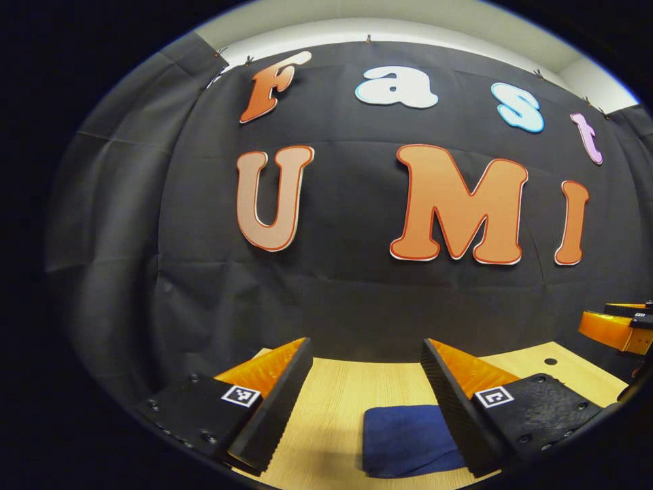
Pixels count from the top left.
Operator: Which is more close to camera, the point at (424, 167) or the point at (359, 325)?
Robot: That's the point at (424, 167).
Operator: how much further is the point at (236, 339) than the point at (486, 109) from the cam
[cm]
Robot: I'd say 26.4 centimetres.
Operator: Judging from the image, how far is the point at (424, 167) from the point at (486, 109), in cm?
Robot: About 32.6 centimetres, straight-line.
Operator: From this vantage point, how far off is the point at (464, 114), in cm?
Robot: About 39.7 centimetres from the camera.
